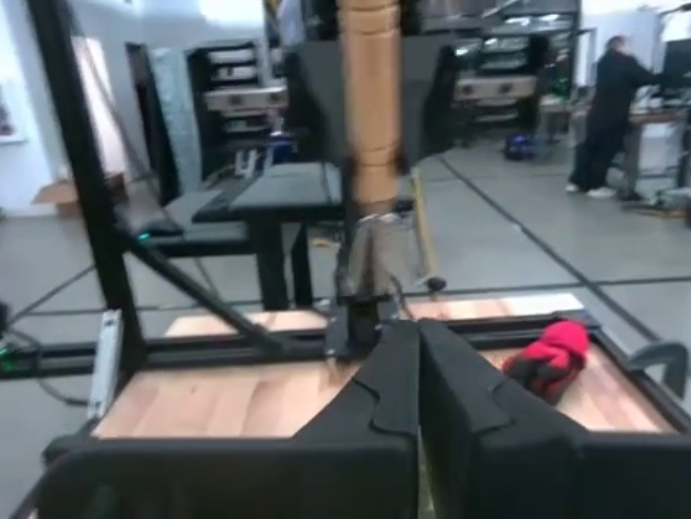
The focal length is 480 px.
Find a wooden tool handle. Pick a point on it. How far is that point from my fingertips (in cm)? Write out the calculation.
Where the fingertips would meet: at (416, 338), depth ≈ 10.9 cm
Wooden tool handle: at (369, 37), depth ≈ 16.1 cm
Ahead = object depth − fingertip depth = 16.1 − 10.9 = 5.2 cm
Right of the fingertips ≈ -1.1 cm
Down from the fingertips ≈ -9.3 cm
Total distance = √(ahead² + right² + down²) = √(5.2² + (-1.1)² + (-9.3)²) = 10.7 cm
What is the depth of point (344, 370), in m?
0.715
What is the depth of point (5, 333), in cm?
76.3
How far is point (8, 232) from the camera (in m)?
4.822
